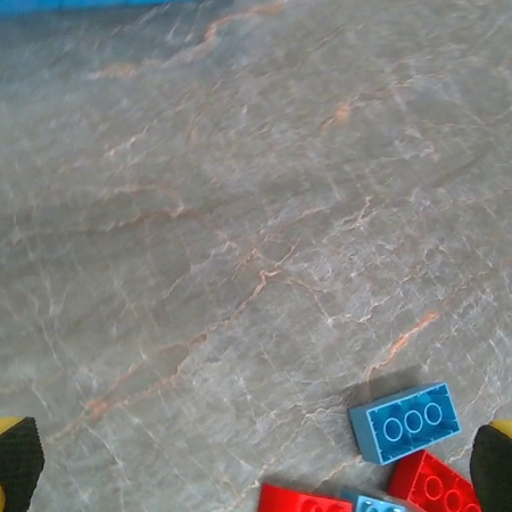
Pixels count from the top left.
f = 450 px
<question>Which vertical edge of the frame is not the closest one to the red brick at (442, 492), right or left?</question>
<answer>left</answer>
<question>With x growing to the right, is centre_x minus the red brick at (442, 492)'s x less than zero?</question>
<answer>yes</answer>
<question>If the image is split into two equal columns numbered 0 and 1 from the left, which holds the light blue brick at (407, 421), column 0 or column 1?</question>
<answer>column 1</answer>
